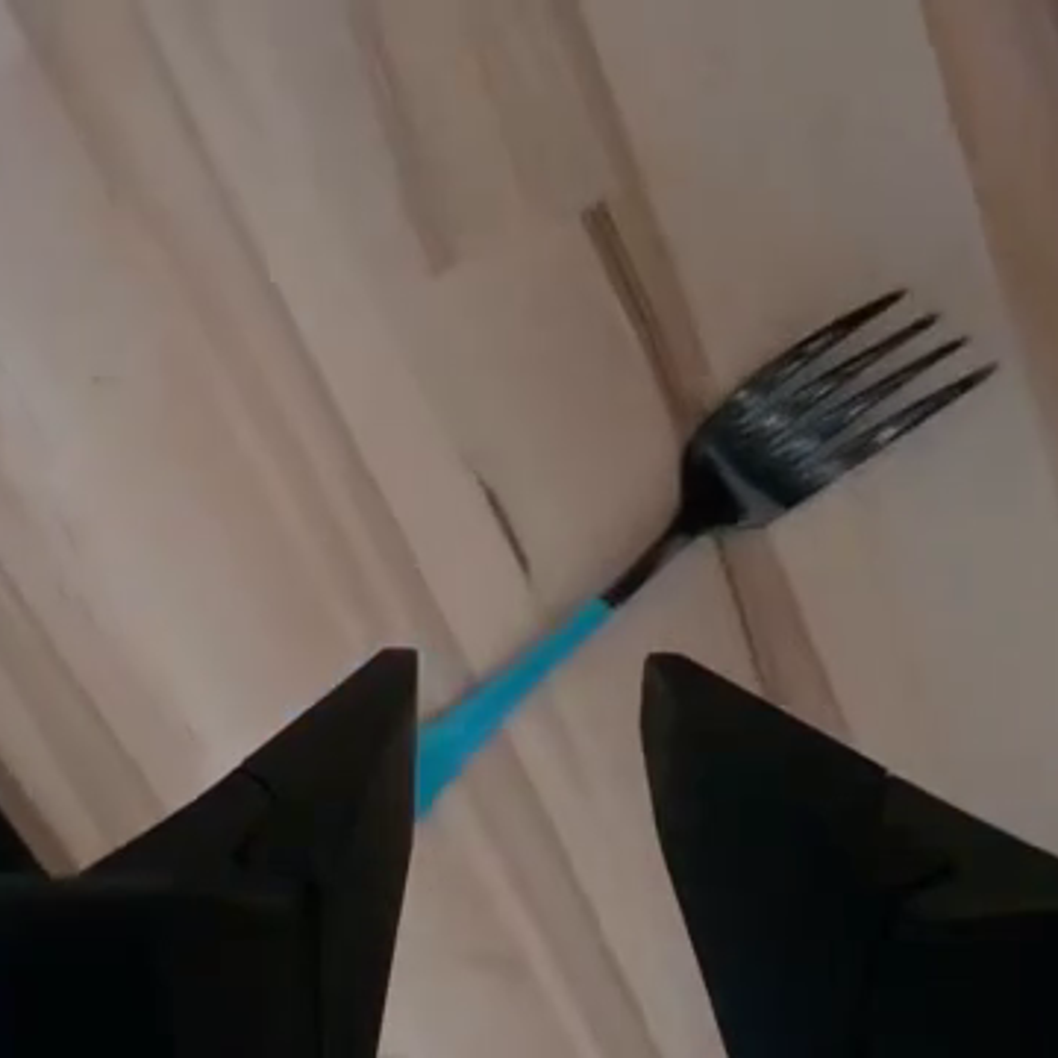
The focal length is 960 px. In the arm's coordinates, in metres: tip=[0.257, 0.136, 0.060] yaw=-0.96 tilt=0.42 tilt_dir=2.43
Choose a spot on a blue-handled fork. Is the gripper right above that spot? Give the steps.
Blue-handled fork: at (780, 442)
Where the gripper would land: (680, 487)
Error right in the image ≈ 0.015 m
Error up in the image ≈ 0.010 m
Image right, in the arm's axes = (cos(yaw), sin(yaw)) = (cos(-0.96), sin(-0.96)) = (0.574, -0.819)
Image up, in the arm's axes = (-sin(yaw), cos(yaw)) = (0.819, 0.574)
Move = error right · image right + error up · image up = 0.015 · (0.574, -0.819) + 0.010 · (0.819, 0.574) = (0.017, -0.007) m
Goal = tip + move = (0.257, 0.136) + (0.017, -0.007) = (0.274, 0.129) m
Length of the move = √(0.017² + (-0.007)²) = 0.018 m
Lined up (within 0.02 m)? 0.018 < 0.02, so yes
